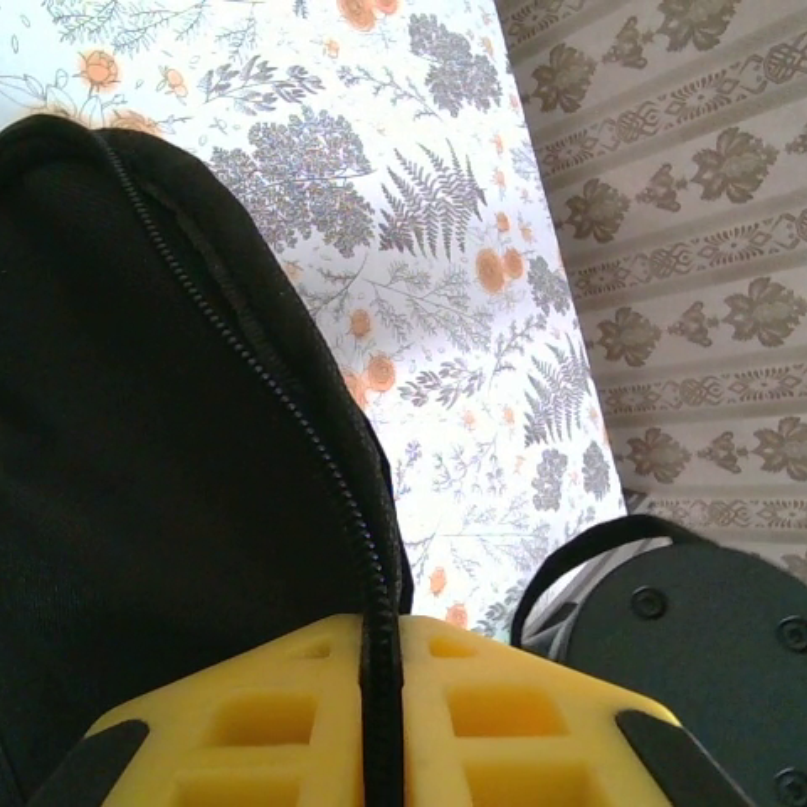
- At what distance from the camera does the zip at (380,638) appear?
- 3.1 inches
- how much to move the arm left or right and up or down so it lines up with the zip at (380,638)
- left by 0.0 inches, then up by 0.5 inches
